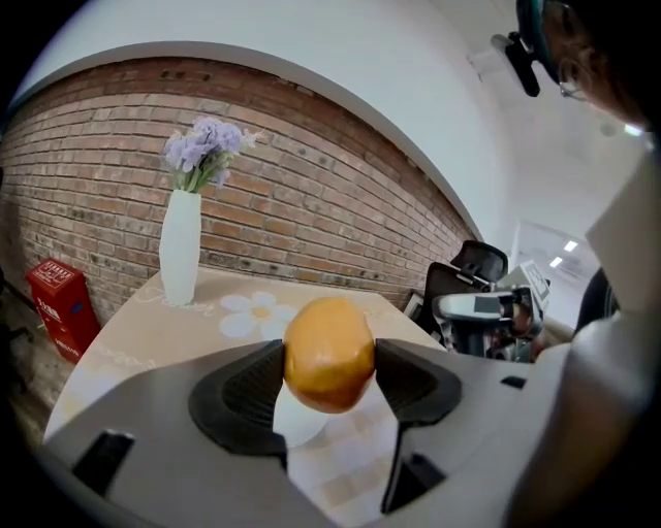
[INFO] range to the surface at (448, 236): 108.1 cm
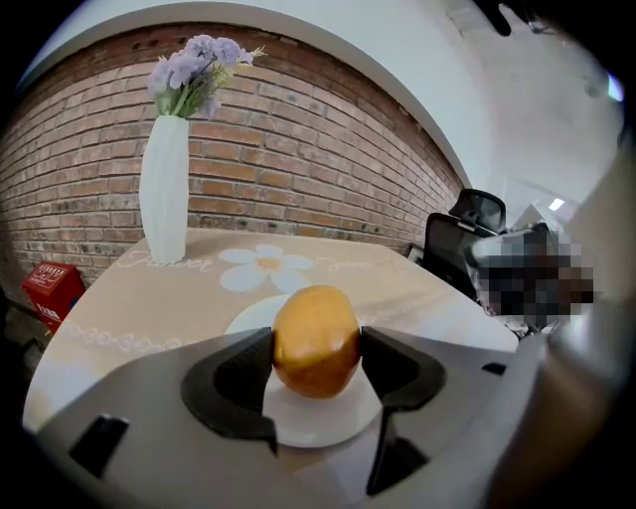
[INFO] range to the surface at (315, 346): 7.1 cm
